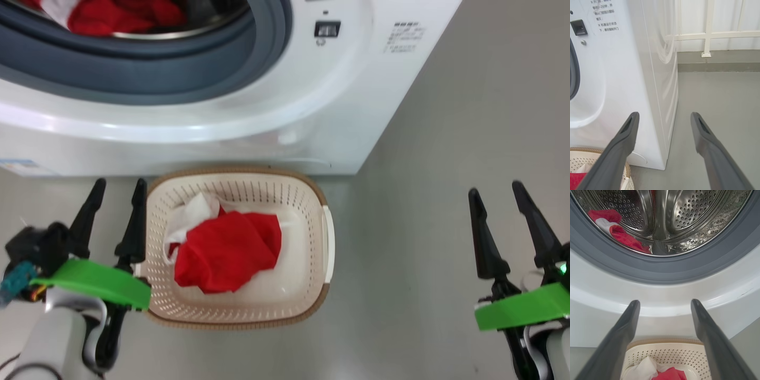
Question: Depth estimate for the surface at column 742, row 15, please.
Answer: 92.8 cm

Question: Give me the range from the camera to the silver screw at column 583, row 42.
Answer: 21.2 cm

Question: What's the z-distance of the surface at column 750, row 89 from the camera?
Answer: 79.1 cm

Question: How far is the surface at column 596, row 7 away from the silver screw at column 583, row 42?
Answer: 7.2 cm

